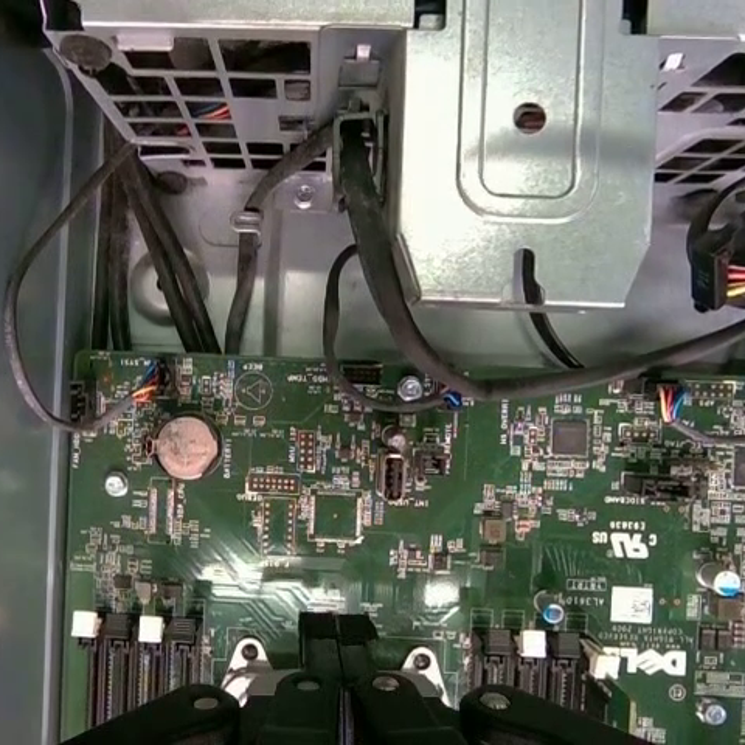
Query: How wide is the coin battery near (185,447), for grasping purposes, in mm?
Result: 22mm
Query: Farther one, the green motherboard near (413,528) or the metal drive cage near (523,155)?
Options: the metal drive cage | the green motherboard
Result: the green motherboard
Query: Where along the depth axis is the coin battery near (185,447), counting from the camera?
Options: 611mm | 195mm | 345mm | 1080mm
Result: 195mm
